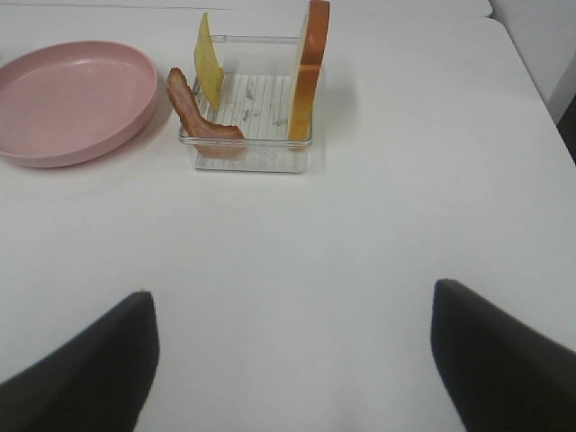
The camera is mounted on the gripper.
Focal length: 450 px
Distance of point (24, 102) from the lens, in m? Depth: 0.539 metres.
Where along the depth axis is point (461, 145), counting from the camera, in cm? I'd estimate 50.1 centimetres.
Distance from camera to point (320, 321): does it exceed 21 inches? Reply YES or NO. NO
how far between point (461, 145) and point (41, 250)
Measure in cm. They're about 43.8 centimetres apart.
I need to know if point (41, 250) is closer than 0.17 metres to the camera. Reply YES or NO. NO
